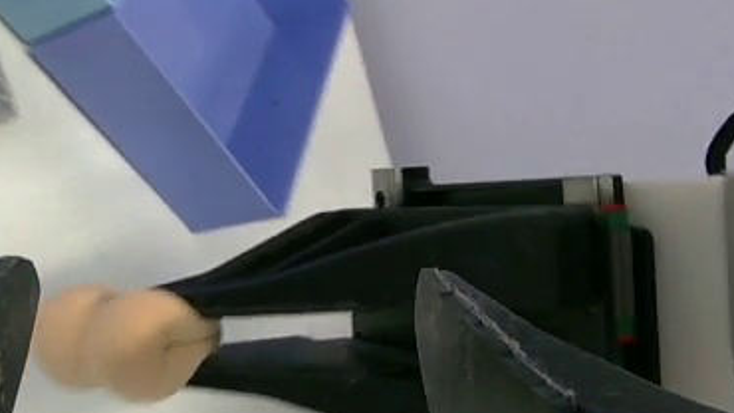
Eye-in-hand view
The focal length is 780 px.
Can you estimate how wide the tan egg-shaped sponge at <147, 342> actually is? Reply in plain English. A grasp on the tan egg-shaped sponge at <147, 342> requires a jaw opening of about 2.9cm.
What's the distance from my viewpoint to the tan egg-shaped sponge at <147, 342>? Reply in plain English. The distance between the camera and the tan egg-shaped sponge at <147, 342> comes out to 19.2cm.
